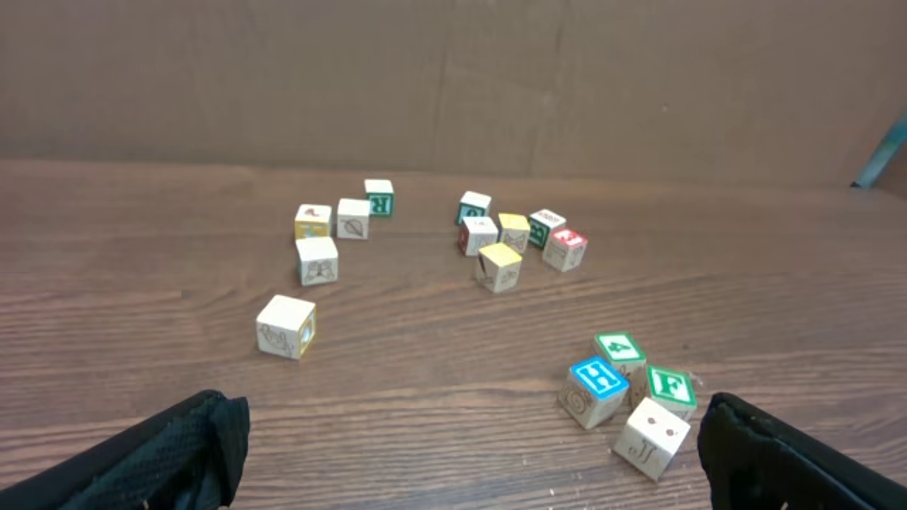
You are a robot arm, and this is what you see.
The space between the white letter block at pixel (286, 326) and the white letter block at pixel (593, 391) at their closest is 177 mm.
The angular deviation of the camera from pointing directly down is 58°.
